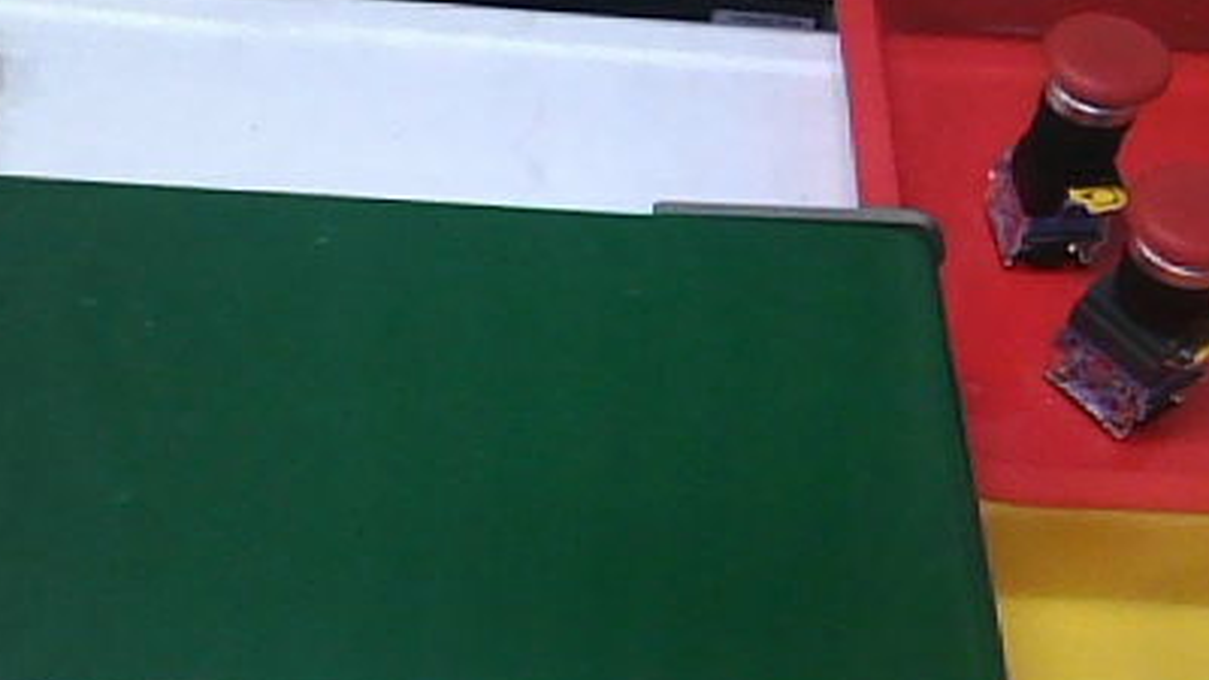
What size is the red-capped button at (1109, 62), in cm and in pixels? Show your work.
True size ≈ 3.8 cm
Opposite edges: (1043, 40), (1169, 82)
Size in the image = √((1169 - 1043)² + (82 - 40)²) = 133 px
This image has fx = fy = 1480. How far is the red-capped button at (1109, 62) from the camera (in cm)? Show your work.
Distance from the camera = focal length × true size / size in the image = 1480 × 3.8 / 133 = 42.3 cm
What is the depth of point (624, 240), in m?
0.392
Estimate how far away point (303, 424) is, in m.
0.351
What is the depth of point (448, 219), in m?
0.392
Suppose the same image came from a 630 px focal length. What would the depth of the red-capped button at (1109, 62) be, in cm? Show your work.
Distance from the camera = focal length × true size / size in the image = 630 × 3.8 / 133 = 18.0 cm
